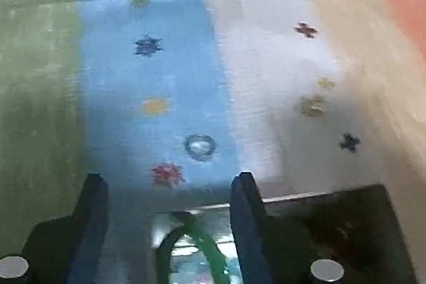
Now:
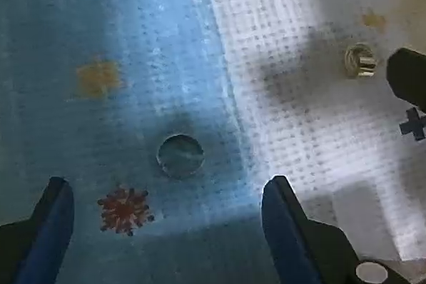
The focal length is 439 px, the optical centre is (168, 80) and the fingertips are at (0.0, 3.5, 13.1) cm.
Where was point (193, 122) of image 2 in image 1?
[210, 132]
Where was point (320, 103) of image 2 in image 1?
[287, 127]
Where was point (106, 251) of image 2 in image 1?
[153, 197]
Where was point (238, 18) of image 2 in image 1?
[240, 79]
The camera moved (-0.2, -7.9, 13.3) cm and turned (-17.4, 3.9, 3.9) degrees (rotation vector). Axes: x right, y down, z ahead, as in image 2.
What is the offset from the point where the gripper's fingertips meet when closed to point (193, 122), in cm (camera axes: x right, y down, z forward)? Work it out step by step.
Same point in image 1: (210, 132)
Lens distortion: small
Corrected for the turn = (210, 132) rotated by (17.4, -3.9, -3.9) degrees = (179, -4)
Disparity in y = -4 - 122 = -126 px
Pixels from centre = -4 - 80 = -84 px
Depth = (focal length * move down - pixels from centre * move ahead) / disparity = (439 * (-7.9) - (-84) * 13.3) / (-126) = (-3468.1 - (-1117.2)) / (-126) = -2350.9 / (-126) = 18.7 cm
Right of the camera = (x - centre x) * depth / focal length = (193 - 168) * 18.7 / 439 = 1.1 cm
Down from the camera = (y - centre y) * depth / focal length = (122 - 80) * 18.7 / 439 = 1.8 cm
Offset = (right, down, depth) - fingertips = (1.1, 1.8, 18.7) - (0.0, 3.5, 13.1) = (1.1, -1.7, 5.6) cm
If I closed now, would that point be between the fingertips? no
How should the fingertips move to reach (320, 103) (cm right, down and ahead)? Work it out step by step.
Same point in image 1: (287, 127)
Lens distortion: small
Corrected for the turn = (287, 127) rotated by (17.4, -3.9, -3.9) degrees = (255, -15)
Disparity in y = -15 - 103 = -118 px
Pixels from centre = -15 - 80 = -95 px
Depth = (focal length * move down - pixels from centre * move ahead) / disparity = (439 * (-7.9) - (-95) * 13.3) / (-118) = (-3468.1 - (-1263.5)) / (-118) = -2204.6 / (-118) = 18.7 cm
Right of the camera ~ 6.8 cm
Down from the camera ~ 1.0 cm
Offset = (right, down, depth) - fingertips = (6.8, 1.0, 18.7) - (0.0, 3.5, 13.1) = (6.8, -2.5, 5.6) cm
If I closed now, would that point be between the fingertips? no
